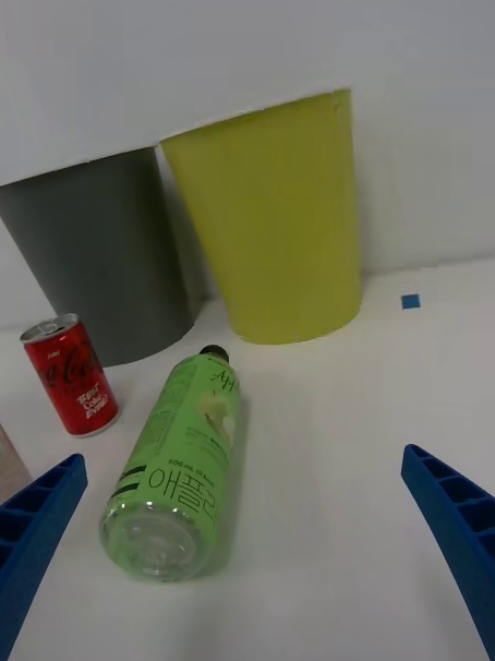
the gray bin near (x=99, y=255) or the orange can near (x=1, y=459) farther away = gray bin
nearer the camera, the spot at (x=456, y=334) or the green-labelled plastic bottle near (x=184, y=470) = green-labelled plastic bottle near (x=184, y=470)
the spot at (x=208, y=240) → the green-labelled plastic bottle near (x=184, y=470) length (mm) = 272
